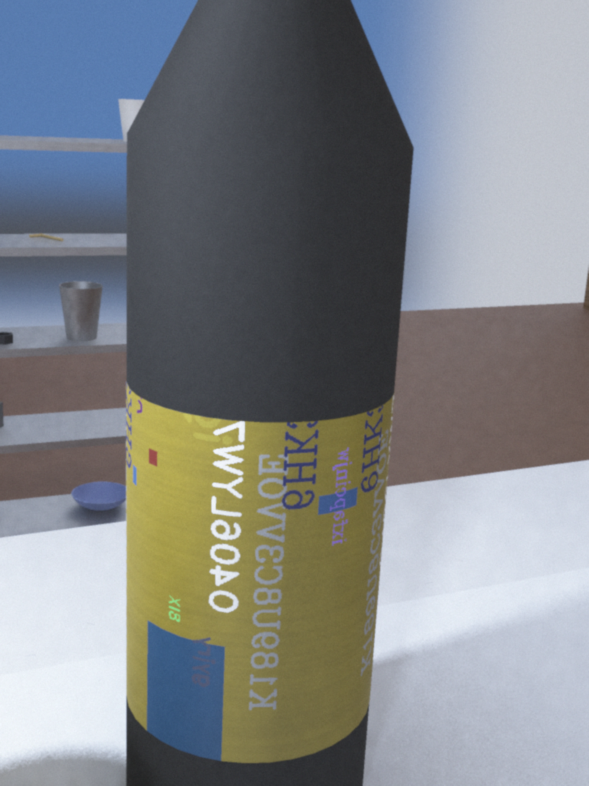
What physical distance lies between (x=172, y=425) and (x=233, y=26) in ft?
0.375

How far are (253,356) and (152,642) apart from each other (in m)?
0.105

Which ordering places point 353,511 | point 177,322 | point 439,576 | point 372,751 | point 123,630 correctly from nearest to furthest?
1. point 177,322
2. point 353,511
3. point 372,751
4. point 123,630
5. point 439,576

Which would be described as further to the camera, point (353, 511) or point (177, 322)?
point (353, 511)

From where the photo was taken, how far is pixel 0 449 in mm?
1918

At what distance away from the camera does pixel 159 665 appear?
0.319 metres

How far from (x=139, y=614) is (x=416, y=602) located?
0.727 feet

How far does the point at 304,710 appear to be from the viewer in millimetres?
317

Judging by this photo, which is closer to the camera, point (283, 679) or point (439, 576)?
point (283, 679)

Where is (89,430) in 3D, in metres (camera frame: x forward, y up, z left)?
(2.027, -0.078, 0.421)

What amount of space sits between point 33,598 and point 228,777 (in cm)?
20.9

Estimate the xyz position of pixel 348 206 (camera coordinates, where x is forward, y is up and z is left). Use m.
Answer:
(0.274, 0.052, -0.015)

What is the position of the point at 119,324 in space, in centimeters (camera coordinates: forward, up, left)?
(211.9, 14.7, 37.6)

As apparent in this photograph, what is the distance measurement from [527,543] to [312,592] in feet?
1.028

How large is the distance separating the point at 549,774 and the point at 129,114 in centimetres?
173.2

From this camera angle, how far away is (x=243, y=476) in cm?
29.0

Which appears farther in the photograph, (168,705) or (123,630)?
(123,630)

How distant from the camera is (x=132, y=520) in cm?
32.0

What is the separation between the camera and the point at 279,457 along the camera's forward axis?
0.946ft

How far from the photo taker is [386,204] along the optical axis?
11.17 inches

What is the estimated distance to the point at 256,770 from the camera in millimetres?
318

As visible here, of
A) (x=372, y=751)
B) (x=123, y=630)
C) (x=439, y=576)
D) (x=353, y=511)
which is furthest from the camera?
(x=439, y=576)

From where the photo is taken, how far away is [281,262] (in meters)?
0.272
